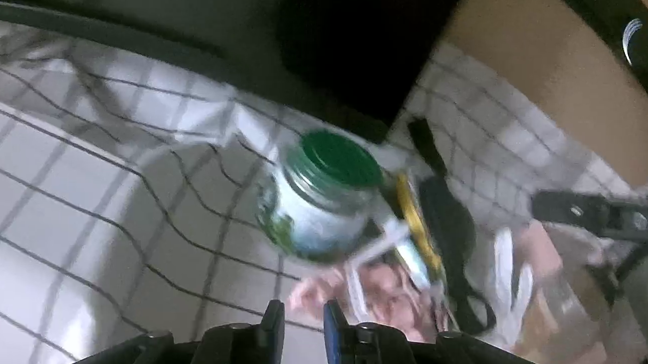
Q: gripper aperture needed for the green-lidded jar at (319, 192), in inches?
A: 3.1 in
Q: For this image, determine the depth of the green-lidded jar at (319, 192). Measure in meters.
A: 0.244 m
